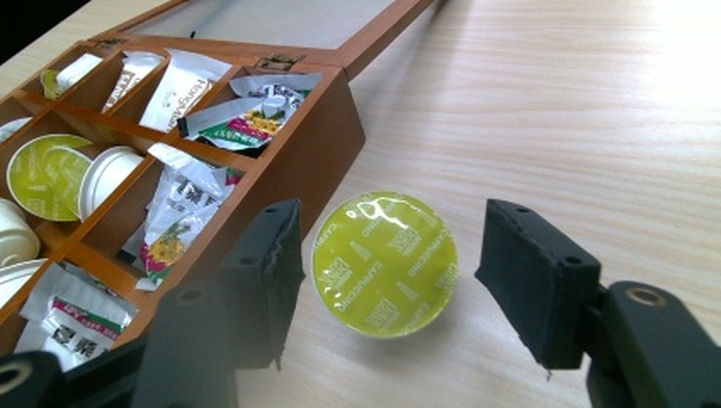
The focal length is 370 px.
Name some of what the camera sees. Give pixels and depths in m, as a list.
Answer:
- box [315, 158]: 0.182 m
- yellow-green foil lid [385, 262]: 0.133 m

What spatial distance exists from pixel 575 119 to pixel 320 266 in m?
0.15

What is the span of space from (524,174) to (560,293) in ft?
0.41

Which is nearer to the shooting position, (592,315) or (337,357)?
(592,315)

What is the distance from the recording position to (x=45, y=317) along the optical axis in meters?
0.14

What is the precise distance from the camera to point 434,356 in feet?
0.48

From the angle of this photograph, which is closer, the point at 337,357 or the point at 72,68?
the point at 337,357

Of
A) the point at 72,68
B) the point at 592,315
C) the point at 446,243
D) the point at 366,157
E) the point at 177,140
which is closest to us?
the point at 592,315

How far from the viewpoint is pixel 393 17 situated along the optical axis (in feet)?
0.72

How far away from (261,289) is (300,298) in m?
0.11

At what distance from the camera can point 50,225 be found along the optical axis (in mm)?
249

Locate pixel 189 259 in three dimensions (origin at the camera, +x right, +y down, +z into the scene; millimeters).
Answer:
(-63, 20, 136)

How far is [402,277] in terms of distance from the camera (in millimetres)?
132

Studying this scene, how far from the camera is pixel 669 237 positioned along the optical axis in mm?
148

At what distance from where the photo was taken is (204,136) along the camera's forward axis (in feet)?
0.59

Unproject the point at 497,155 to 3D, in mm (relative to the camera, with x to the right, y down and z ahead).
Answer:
(72, -26, 192)

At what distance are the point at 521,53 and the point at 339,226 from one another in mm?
178

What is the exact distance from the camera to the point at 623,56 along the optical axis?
0.21 metres
